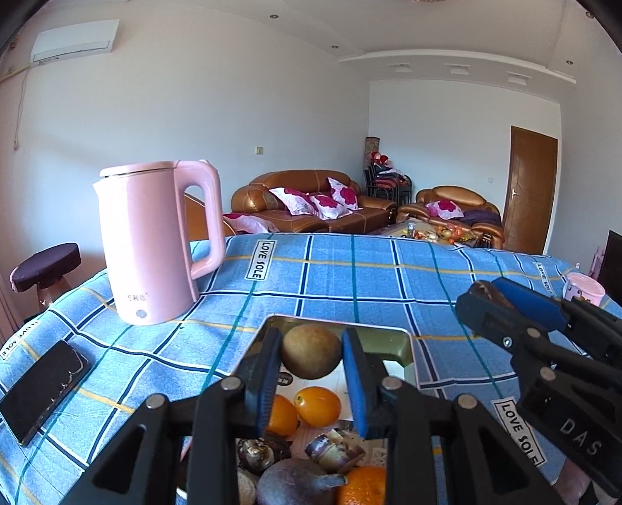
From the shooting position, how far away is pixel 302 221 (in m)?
2.106

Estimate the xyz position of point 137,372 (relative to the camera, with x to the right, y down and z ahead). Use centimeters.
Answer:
(-18.4, 12.2, 19.8)

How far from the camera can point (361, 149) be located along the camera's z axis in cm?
418.2

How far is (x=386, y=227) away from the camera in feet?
10.411

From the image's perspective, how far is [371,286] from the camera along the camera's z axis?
1.245 feet

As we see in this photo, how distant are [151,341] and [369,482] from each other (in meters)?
0.280

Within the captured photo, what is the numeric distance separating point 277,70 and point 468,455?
335.1cm

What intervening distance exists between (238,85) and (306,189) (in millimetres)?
1441

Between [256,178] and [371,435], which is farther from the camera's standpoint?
[256,178]

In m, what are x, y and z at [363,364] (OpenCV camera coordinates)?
(0.020, 0.042, 0.088)

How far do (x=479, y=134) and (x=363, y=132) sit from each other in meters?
2.042

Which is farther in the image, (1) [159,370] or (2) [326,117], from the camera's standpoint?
(2) [326,117]

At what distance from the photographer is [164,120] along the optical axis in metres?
1.731

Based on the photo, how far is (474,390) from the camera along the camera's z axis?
194 mm

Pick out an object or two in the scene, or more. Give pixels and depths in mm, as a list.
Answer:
- brown round fruit (311, 351): 102 mm
- tin box (397, 341): 237 mm

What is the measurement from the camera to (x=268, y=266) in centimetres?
41.4

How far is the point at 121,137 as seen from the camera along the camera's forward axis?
1.477 m

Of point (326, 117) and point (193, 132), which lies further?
point (326, 117)
